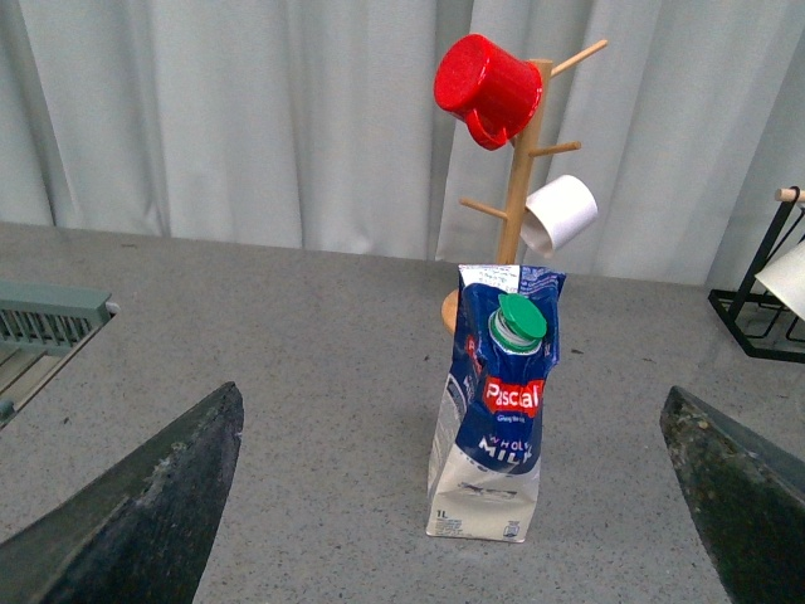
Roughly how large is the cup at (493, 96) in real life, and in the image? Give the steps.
True size ≈ 9.1 cm
Opposite edges: (441, 63), (529, 119)
Size in pixels = √((529 - 441)² + (119 - 63)²) = 104 px
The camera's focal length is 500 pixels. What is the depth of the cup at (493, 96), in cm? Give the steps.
Depth = focal length · true size / size in pixels = 500 · 9.1 / 104 = 43.8 cm
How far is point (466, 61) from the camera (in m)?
0.417
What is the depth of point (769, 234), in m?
0.561
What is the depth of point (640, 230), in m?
0.681
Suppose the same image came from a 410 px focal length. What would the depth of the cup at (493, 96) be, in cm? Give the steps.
Depth = focal length · true size / size in pixels = 410 · 9.1 / 104 = 35.9 cm
